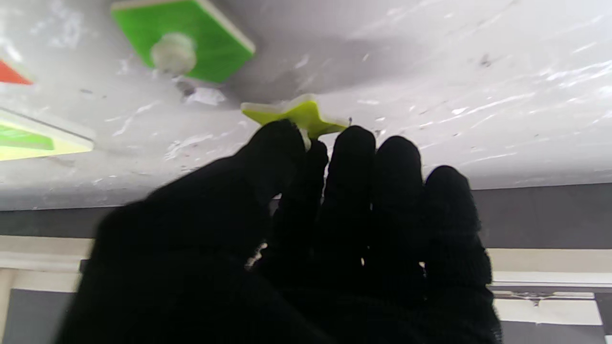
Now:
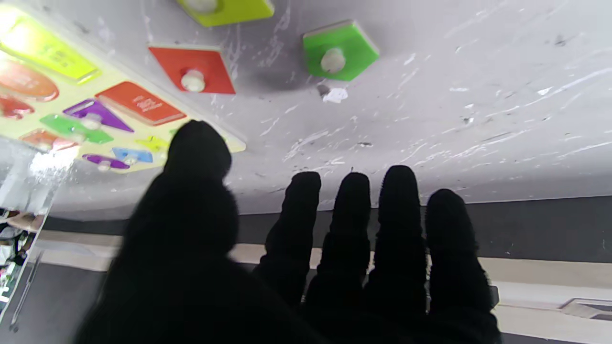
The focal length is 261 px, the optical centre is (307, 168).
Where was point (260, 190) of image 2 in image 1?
[150, 185]
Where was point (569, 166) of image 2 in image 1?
[468, 169]
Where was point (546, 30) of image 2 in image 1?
[474, 45]
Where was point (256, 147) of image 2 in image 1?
[116, 147]
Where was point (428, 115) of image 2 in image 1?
hidden
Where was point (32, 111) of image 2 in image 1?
out of view
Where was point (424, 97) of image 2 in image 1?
[328, 107]
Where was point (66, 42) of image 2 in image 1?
out of view
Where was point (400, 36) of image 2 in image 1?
[282, 27]
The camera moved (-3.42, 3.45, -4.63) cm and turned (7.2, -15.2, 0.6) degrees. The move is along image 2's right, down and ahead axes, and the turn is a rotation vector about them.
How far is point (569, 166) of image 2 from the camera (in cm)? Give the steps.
In image 1: (468, 169)
Lens distortion: small
Without the rotation = (468, 169) rotated by (-7.2, 15.2, -0.6) degrees = (588, 204)
Parallax in y = 204 − 166 = 38 px
Pixels from centre = 204 − 168 = 36 px
Depth = (focal length × move down − pixels from centre × move ahead) / parallax = (261 × 3.45 − 36 × (-4.63)) / 38 = (900.45 − (-166.68)) / 38 = 1067.13 / 38 = 28.1 cm
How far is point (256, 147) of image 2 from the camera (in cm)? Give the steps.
In image 1: (116, 147)
Lens distortion: small
Without the rotation = (116, 147) rotated by (-7.2, 15.2, -0.6) degrees = (207, 182)
Parallax in x = 207 − 256 = -49 px
Pixels from centre = 207 − 307 = -100 px
Depth = (focal length × move right − pixels from centre × move ahead) / parallax = (261 × (-3.42) − (-100) × (-4.63)) / (-49) = (-892.62 − 463) / (-49) = -1355.62 / (-49) = 27.7 cm
